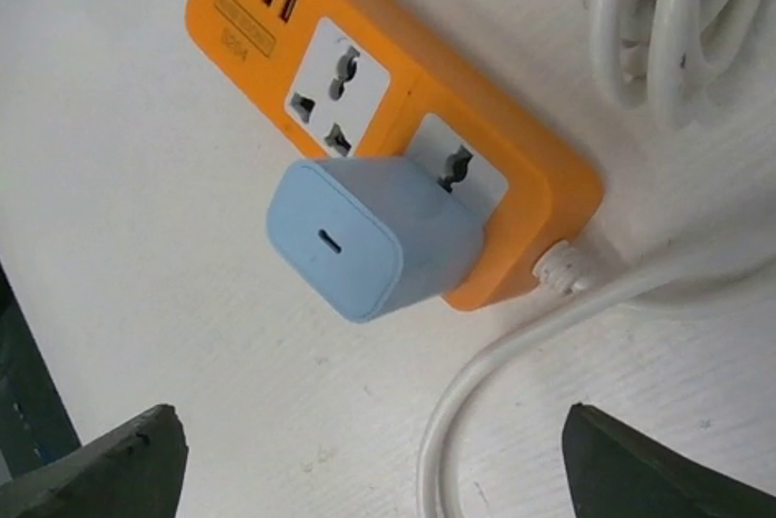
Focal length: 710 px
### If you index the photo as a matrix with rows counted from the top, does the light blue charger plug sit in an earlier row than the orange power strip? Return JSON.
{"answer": "no"}

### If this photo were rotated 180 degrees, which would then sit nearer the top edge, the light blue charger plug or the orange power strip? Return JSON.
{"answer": "the light blue charger plug"}

